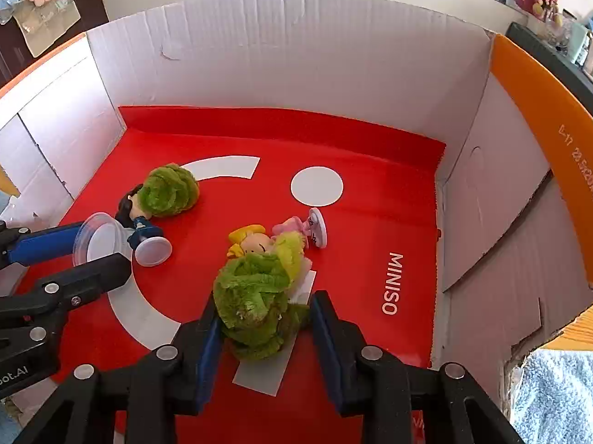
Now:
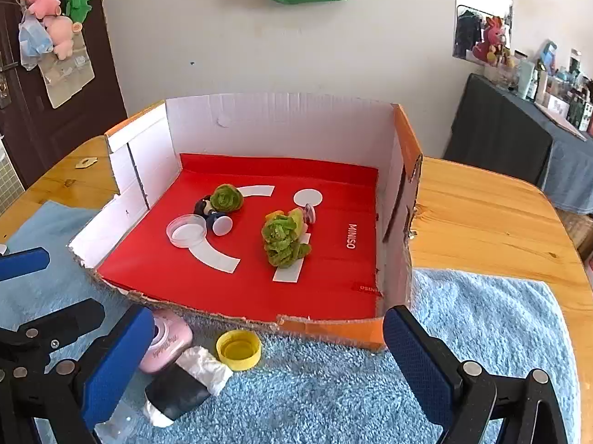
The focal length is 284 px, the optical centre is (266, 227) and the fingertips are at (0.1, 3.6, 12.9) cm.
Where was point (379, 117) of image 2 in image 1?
[461, 50]
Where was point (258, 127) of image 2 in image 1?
[228, 57]
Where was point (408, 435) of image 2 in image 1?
out of view
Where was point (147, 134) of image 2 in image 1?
[55, 89]
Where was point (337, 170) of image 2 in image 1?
[372, 135]
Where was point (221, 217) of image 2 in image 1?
[150, 237]
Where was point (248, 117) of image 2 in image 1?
[212, 40]
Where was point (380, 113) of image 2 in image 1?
[464, 42]
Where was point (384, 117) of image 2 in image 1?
[471, 52]
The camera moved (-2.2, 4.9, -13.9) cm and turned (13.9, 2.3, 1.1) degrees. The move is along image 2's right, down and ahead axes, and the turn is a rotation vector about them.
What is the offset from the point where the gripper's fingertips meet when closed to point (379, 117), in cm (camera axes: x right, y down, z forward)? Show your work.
In image 1: (461, 50)
Lens distortion: too large to triangulate
Depth by eye ~ 26.0 cm
Right of the camera ~ 11.6 cm
Down from the camera ~ -11.4 cm
From the fingertips = (right, down, depth) - fingertips = (11.6, -11.4, 26.0) - (0.1, 3.6, 12.9) = (11.5, -15.0, 13.1) cm
Between the fingers? no
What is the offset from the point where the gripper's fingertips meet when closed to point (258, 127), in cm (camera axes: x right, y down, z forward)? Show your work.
In image 1: (228, 57)
Lens distortion: noticeable, but triangulation still works here
Corrected for the turn = (228, 57) rotated by (-13.9, -2.3, -1.1) degrees = (218, 140)
Disparity in x = 218 - 258 = -40 px
Pixels from centre = 218 - 266 = -48 px
Depth = (focal length * move right - pixels from centre * move ahead) / disparity = (284 * (-2.2) - (-48) * (-13.9)) / (-40) = (-624.8 - 667.2) / (-40) = -1292 / (-40) = 32.3 cm
Right of the camera ~ -1.0 cm
Down from the camera ~ -12.0 cm
From the fingertips = (right, down, depth) - fingertips = (-1.0, -12.0, 32.3) - (0.1, 3.6, 12.9) = (-1.1, -15.6, 19.4) cm
Between the fingers? no
